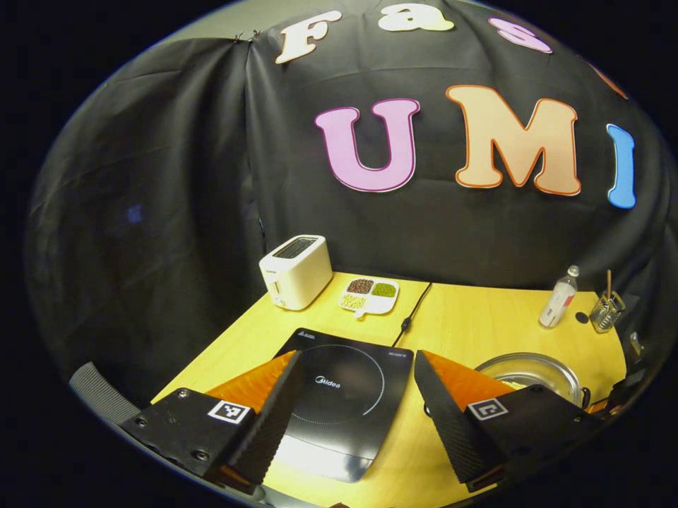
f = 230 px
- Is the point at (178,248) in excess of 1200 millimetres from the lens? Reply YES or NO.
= NO
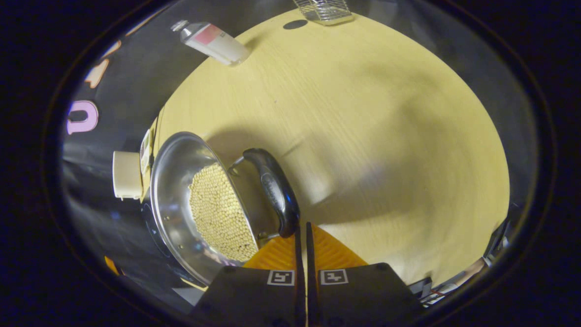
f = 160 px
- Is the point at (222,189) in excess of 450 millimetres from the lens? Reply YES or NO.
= NO
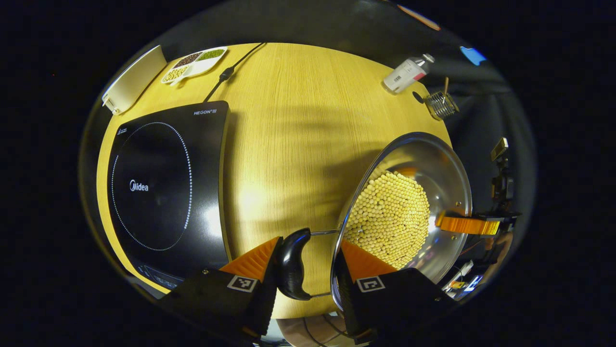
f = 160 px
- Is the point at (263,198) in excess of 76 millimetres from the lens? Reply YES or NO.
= YES
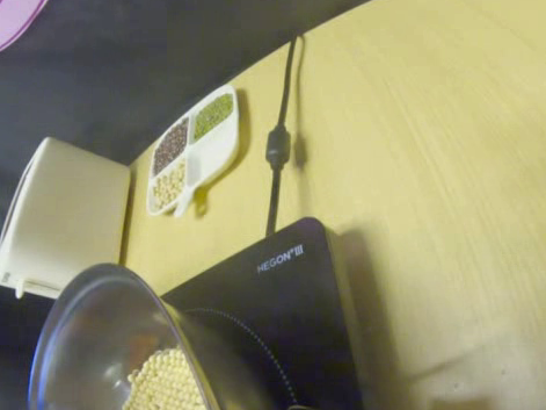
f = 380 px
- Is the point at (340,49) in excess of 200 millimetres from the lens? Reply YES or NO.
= YES
